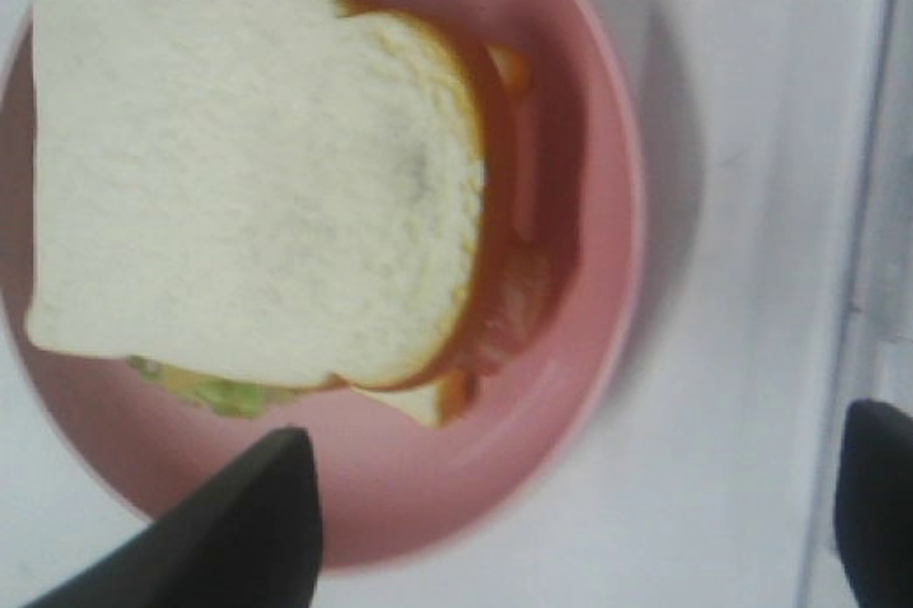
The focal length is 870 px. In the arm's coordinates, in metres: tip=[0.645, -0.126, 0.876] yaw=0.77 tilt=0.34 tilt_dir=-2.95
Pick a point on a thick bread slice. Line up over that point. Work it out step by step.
Thick bread slice: pixel (274, 167)
Spot straight below the gripper: (686, 280)
Gap right in the image ≈ -0.096 m
Gap up in the image ≈ 0.033 m
Image right, in the arm's axes = (cos(yaw), sin(yaw)) = (cos(0.77), sin(0.77)) = (0.718, 0.696)
Image up, in the arm's axes = (-sin(yaw), cos(yaw)) = (-0.696, 0.718)
Move = gap right * image right + gap up * image up = -0.096 * (0.718, 0.696) + 0.033 * (-0.696, 0.718) = (-0.092, -0.043) m
New position = tip + move = (0.645, -0.126) + (-0.092, -0.043) = (0.553, -0.169) m
Distance to move = sqrt((-0.092)^2 + (-0.043)^2) = 0.102 m
Lined up before moving (within 0.02 m)? 0.102 >= 0.02, so no
